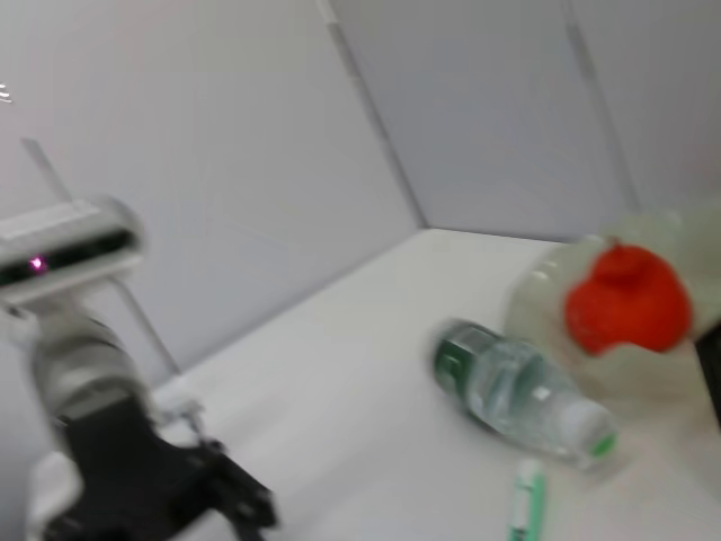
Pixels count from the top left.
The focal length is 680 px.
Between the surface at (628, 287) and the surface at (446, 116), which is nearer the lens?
the surface at (628, 287)

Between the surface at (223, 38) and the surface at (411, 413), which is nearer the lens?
the surface at (411, 413)

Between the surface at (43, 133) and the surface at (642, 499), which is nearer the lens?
the surface at (642, 499)

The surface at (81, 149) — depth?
31.4 inches

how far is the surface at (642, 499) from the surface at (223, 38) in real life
27.6 inches

